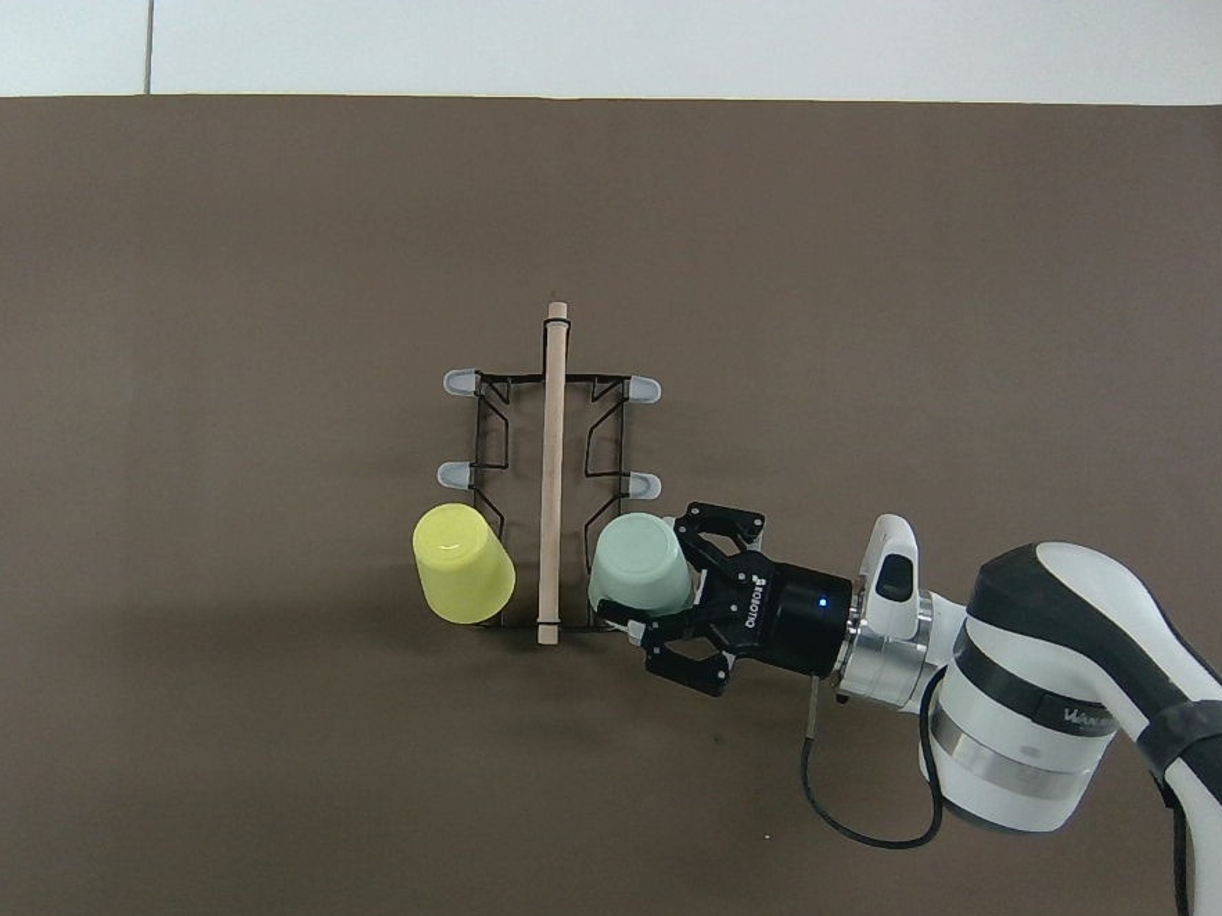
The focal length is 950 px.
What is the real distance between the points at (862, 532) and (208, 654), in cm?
59.3
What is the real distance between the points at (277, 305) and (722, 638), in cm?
51.0
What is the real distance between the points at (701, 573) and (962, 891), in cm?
39.3
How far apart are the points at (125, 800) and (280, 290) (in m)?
0.473
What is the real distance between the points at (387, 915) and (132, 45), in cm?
83.9
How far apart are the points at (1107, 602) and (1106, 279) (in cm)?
50.6
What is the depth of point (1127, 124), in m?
0.898
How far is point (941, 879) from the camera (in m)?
0.817
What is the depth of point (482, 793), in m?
0.830
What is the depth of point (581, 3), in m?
0.918
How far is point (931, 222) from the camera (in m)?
0.887
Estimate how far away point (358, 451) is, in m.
0.864
